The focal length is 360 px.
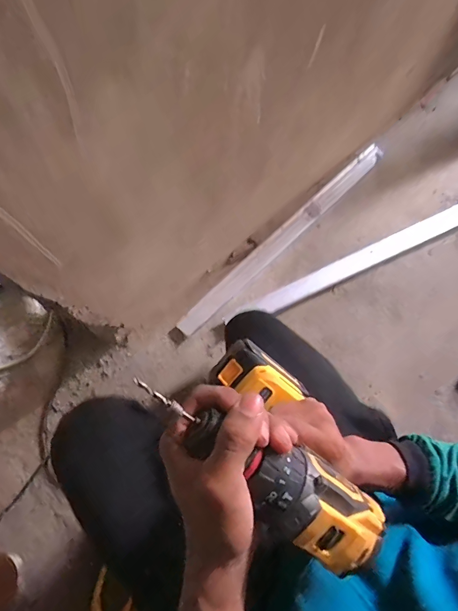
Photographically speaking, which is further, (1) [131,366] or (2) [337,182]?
(2) [337,182]

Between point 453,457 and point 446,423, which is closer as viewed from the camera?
point 453,457

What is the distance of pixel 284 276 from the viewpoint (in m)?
0.899

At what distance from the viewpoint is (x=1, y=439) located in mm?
787

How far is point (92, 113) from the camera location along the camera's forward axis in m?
0.340

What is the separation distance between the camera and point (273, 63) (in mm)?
478

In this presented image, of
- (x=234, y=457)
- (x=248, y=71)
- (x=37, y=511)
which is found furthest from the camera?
(x=37, y=511)

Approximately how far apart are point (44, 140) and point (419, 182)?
0.938 meters

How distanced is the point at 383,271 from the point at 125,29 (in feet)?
2.406

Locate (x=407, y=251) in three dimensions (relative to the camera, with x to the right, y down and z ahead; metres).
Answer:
(0.422, -0.128, 0.847)

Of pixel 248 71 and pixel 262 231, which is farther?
pixel 262 231

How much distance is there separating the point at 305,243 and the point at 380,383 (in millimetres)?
382

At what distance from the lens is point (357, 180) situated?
3.213 feet

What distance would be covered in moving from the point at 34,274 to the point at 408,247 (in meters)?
0.793

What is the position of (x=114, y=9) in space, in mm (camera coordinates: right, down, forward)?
(-93, -241, 292)

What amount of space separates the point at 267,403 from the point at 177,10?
387 millimetres

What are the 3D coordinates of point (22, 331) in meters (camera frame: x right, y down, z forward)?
(-0.487, 0.062, 0.844)

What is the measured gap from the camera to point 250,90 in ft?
1.561

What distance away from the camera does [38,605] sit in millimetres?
678

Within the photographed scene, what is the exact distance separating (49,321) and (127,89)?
0.641m

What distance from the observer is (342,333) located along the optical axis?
845 mm

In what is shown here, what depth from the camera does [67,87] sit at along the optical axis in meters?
0.307

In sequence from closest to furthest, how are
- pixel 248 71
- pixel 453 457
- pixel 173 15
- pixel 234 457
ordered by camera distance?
pixel 234 457 → pixel 173 15 → pixel 453 457 → pixel 248 71
